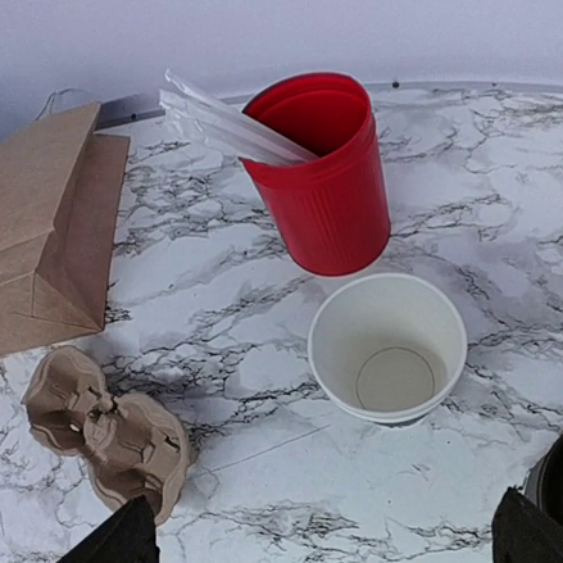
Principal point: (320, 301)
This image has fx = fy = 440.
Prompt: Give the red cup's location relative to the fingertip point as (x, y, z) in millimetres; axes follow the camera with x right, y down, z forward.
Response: 3, -123, 225

